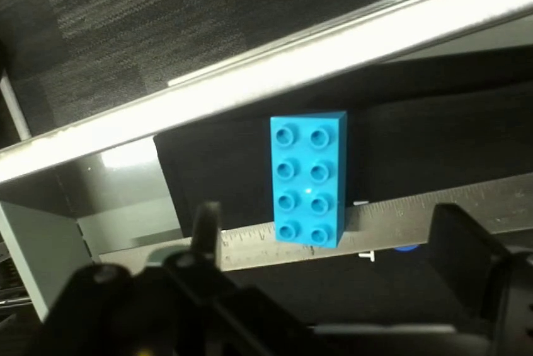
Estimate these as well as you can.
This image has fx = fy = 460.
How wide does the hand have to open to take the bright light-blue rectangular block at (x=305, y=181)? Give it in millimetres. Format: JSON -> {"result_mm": 36}
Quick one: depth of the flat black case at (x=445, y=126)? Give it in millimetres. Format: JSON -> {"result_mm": 235}
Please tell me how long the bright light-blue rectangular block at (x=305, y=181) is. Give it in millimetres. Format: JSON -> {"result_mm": 66}
